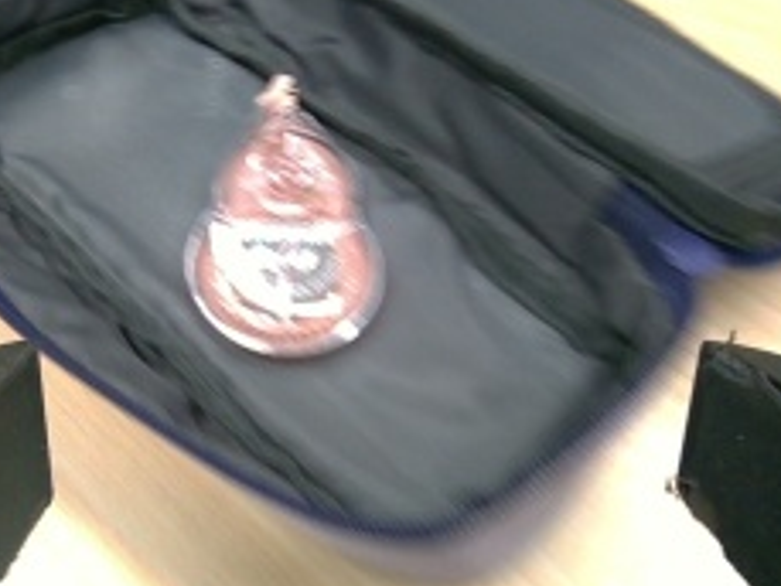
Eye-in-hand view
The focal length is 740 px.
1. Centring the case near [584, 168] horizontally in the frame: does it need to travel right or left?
Left.
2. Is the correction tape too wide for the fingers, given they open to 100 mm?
No.
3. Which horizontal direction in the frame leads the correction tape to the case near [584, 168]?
Right.
